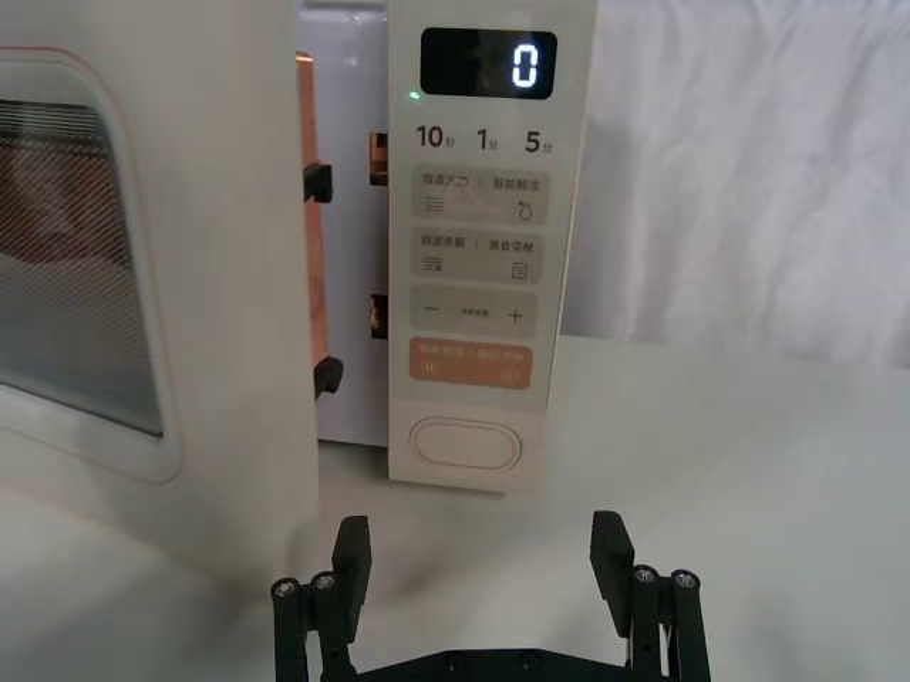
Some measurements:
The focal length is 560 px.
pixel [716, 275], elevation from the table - 4.9 centimeters
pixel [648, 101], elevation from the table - 21.0 centimeters
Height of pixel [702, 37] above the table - 26.6 centimeters
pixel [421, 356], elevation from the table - 9.0 centimeters
